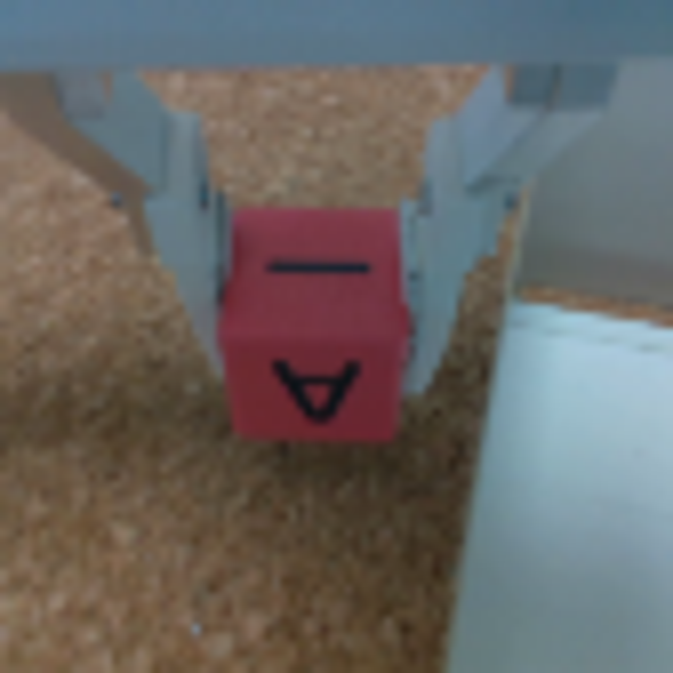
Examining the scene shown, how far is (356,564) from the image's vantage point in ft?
0.604

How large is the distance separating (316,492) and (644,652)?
0.519ft

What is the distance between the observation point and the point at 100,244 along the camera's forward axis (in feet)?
0.786

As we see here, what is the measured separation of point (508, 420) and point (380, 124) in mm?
132

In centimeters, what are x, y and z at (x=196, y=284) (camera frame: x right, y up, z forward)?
(-3.0, 1.1, 17.3)

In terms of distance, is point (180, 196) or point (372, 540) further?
point (372, 540)

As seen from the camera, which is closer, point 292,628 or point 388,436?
point 292,628

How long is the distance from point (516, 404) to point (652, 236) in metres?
0.180

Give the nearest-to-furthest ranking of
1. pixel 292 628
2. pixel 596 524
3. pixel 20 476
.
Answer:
pixel 292 628, pixel 20 476, pixel 596 524

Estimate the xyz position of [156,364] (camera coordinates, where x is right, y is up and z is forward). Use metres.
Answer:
(-0.048, -0.007, 0.215)

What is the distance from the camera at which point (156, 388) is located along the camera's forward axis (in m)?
0.210

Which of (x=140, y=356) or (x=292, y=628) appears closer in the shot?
(x=292, y=628)

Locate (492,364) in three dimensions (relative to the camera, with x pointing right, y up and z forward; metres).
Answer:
(0.038, -0.007, 0.216)

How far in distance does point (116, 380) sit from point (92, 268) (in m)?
0.039

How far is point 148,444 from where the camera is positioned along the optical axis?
0.660 ft

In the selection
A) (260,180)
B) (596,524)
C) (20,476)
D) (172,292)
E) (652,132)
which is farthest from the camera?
(652,132)

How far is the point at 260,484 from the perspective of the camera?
0.195 meters

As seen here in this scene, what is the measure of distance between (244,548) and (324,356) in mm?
46

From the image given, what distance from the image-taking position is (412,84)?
0.279 meters

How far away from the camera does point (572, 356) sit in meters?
0.355

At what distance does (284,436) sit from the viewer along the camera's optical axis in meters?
0.208

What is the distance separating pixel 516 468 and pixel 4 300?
193mm

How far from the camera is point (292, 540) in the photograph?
0.614 ft
